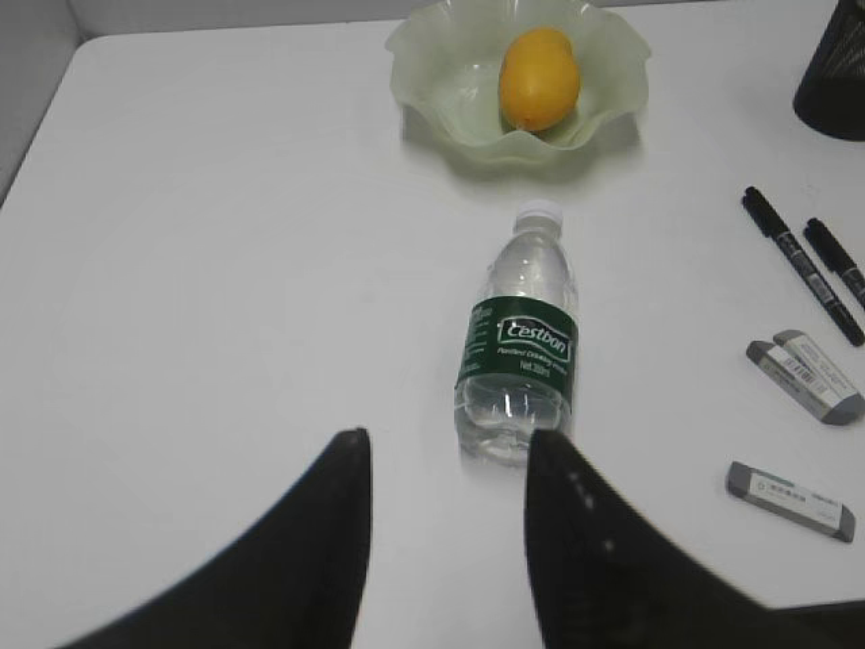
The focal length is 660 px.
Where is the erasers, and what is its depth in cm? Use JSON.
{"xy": [808, 375], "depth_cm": 38.4}
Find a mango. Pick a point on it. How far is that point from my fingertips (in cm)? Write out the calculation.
Where the fingertips would meet: pixel (447, 496), depth ≈ 12.0 cm
Mango: pixel (539, 79), depth ≈ 50.6 cm
Ahead = object depth − fingertip depth = 50.6 − 12.0 = 38.6 cm
Right of the fingertips ≈ 7.9 cm
Down from the fingertips ≈ -20.3 cm
Total distance = √(ahead² + right² + down²) = √(38.6² + 7.9² + (-20.3)²) = 44.3 cm
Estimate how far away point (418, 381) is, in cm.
40.3
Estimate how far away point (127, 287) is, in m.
0.453
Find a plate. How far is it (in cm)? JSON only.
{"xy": [433, 83], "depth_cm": 56.9}
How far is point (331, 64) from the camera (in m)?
0.617
